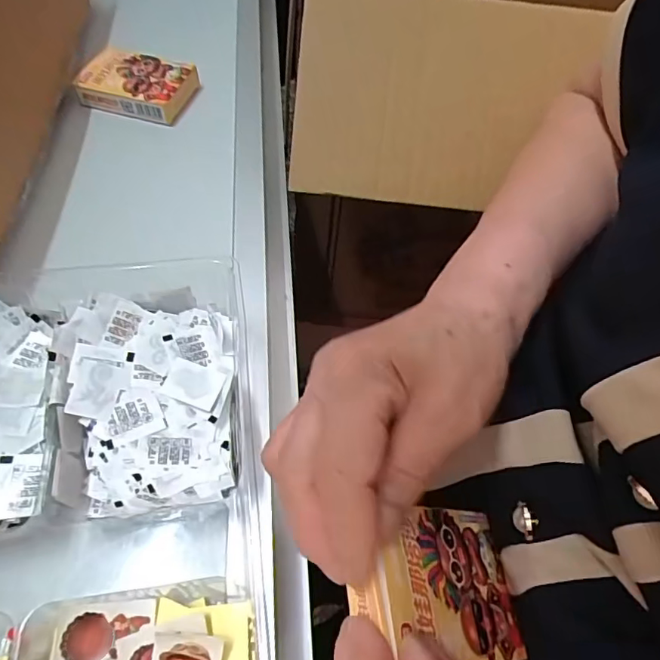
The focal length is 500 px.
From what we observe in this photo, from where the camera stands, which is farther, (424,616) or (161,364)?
(161,364)

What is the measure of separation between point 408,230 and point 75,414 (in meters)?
0.445

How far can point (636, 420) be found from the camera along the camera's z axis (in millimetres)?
173

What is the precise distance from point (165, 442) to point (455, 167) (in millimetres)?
306

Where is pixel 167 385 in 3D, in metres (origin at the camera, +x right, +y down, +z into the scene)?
(-0.094, 0.032, 0.287)

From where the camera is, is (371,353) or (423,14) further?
(423,14)

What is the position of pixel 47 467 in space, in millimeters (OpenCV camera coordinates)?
(-145, 71, 255)

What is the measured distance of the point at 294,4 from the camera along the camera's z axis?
0.408 m

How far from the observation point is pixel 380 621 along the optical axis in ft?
0.608

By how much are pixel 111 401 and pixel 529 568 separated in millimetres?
227

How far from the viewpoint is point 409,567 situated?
205 mm

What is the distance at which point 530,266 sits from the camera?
0.234 m

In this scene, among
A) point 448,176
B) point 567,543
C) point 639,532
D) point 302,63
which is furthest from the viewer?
point 448,176

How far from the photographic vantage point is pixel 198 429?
281mm

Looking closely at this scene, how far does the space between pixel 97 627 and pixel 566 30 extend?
500mm

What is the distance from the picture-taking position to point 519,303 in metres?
0.224

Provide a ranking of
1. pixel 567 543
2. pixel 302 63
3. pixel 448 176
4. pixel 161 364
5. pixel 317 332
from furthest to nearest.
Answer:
1. pixel 317 332
2. pixel 448 176
3. pixel 302 63
4. pixel 161 364
5. pixel 567 543

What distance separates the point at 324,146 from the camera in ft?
1.310

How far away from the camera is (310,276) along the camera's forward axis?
67.0 centimetres

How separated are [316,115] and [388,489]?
1.002 feet

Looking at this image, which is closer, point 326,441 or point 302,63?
point 326,441

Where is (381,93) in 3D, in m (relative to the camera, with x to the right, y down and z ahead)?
(0.041, -0.186, 0.391)

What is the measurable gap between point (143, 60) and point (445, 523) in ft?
1.529
